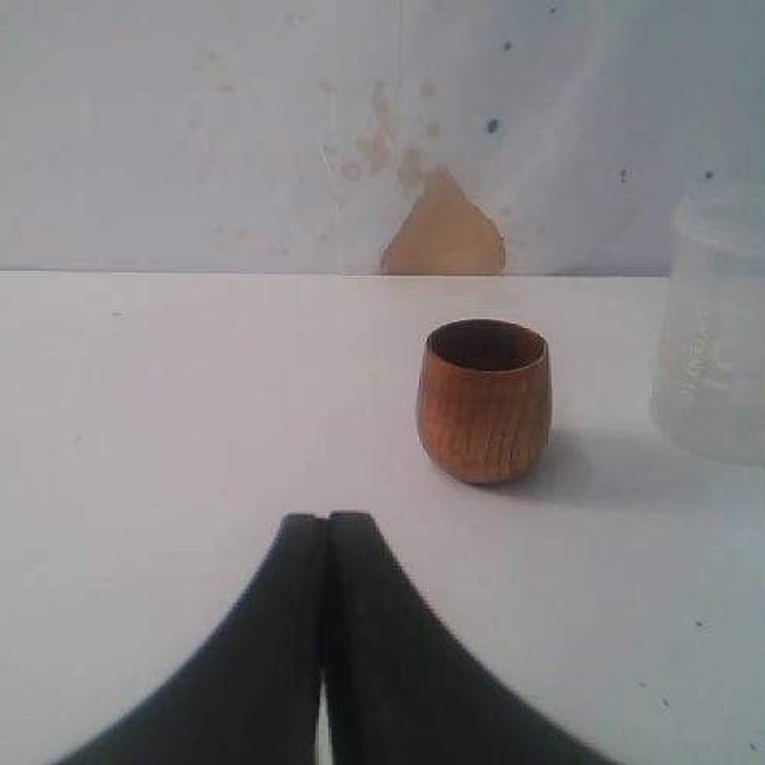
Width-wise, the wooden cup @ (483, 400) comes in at 7 centimetres.
